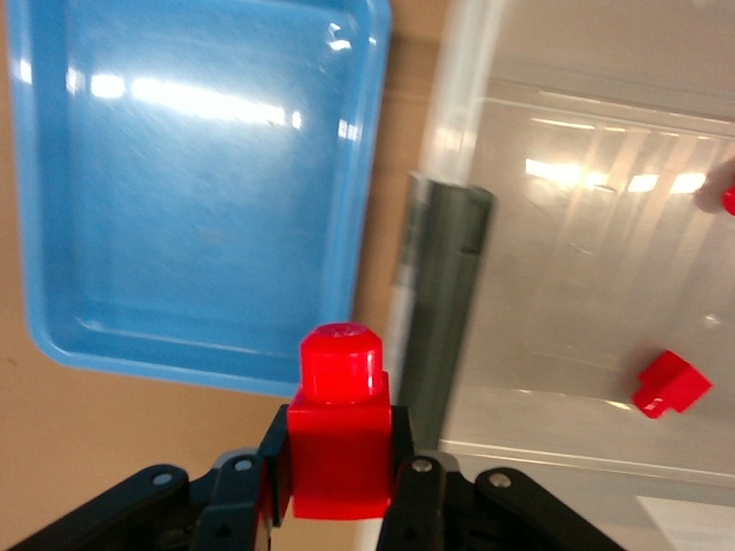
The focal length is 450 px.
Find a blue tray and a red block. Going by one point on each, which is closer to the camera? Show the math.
Blue tray: pixel (195, 134), depth ≈ 35.0 cm
Red block: pixel (340, 406), depth ≈ 13.7 cm
Compare the depths: 13.7 < 35.0
Closer: red block
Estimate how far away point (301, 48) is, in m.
0.334
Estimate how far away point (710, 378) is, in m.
0.409
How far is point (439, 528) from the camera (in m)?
0.087
